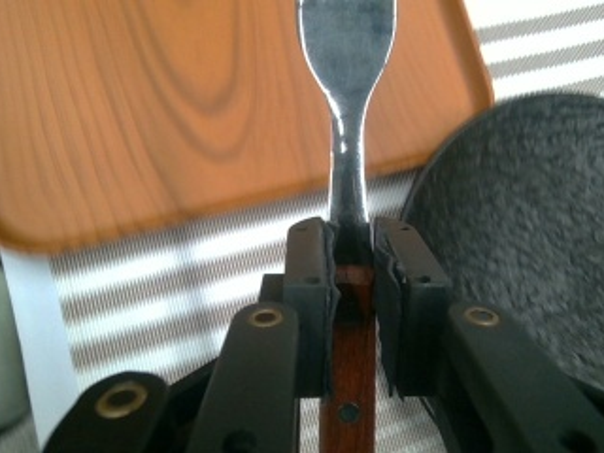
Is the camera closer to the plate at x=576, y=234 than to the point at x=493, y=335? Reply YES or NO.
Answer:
NO
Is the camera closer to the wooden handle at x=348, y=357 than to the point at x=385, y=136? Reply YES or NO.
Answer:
YES
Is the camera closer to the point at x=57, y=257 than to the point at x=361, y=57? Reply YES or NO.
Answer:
NO
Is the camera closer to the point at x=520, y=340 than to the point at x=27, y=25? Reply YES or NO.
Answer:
YES
